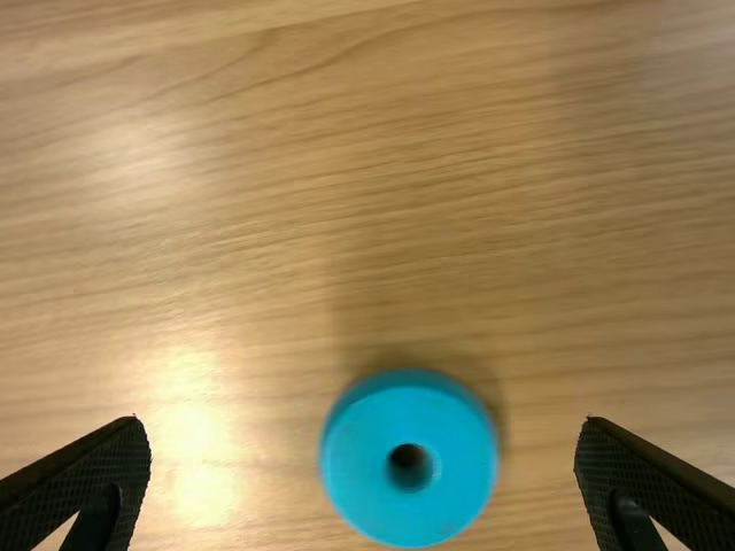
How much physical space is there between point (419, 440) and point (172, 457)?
0.099 m

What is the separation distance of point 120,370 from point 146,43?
12.8 cm

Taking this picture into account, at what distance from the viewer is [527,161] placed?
165 millimetres

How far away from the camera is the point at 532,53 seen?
16.4cm

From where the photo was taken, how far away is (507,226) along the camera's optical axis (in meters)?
0.166

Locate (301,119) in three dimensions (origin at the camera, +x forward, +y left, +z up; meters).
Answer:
(0.168, 0.022, 0.060)

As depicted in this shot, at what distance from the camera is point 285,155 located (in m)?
0.169

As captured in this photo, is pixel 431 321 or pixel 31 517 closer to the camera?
pixel 31 517

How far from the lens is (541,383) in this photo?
16.8cm

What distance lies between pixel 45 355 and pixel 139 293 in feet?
0.153

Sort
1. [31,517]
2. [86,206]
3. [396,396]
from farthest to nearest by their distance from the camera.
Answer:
[86,206], [396,396], [31,517]

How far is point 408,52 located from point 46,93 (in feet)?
0.463

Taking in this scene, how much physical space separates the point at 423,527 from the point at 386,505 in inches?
0.57

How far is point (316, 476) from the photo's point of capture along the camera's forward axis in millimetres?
173

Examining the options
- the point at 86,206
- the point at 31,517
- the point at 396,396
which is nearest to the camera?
the point at 31,517

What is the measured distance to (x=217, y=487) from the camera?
17.5 cm

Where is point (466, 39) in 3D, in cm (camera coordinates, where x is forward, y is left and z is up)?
(16.5, -4.0, 8.9)

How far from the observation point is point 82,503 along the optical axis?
0.074m

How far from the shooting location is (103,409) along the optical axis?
176mm

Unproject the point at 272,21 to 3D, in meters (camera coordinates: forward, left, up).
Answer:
(0.167, 0.033, 0.097)

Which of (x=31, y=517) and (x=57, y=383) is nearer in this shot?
(x=31, y=517)

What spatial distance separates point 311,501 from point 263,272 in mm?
91

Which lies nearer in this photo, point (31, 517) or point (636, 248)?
point (31, 517)
